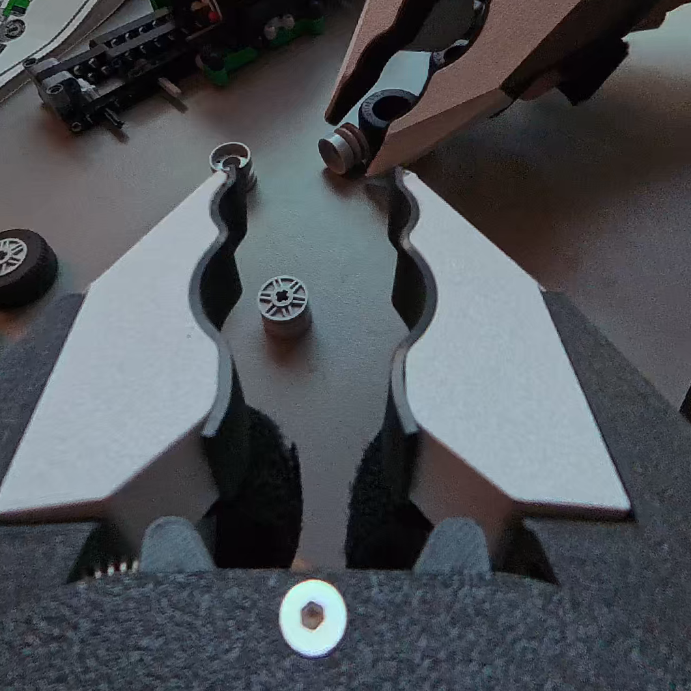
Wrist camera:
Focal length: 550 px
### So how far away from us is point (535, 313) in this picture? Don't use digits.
Four inches.

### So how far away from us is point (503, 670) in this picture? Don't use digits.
Two inches.

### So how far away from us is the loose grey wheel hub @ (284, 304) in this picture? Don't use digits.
Seven inches.

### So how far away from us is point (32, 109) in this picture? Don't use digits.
Ten inches.

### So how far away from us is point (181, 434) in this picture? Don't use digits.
Three inches.

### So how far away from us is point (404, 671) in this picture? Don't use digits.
Two inches.

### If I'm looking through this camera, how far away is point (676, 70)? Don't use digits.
Ten inches.

